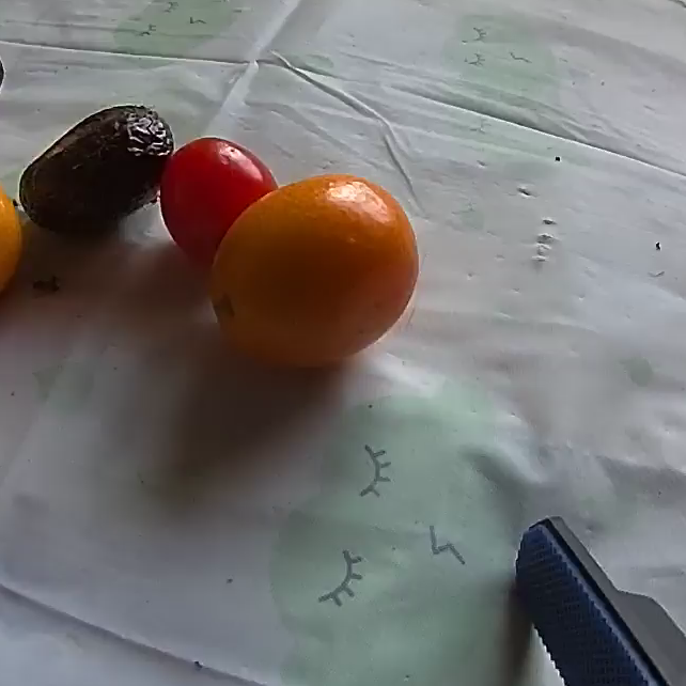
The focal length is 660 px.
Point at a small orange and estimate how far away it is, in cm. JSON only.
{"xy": [316, 268], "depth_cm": 11.5}
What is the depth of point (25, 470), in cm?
12.4
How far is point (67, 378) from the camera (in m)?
0.136
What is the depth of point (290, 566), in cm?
11.2
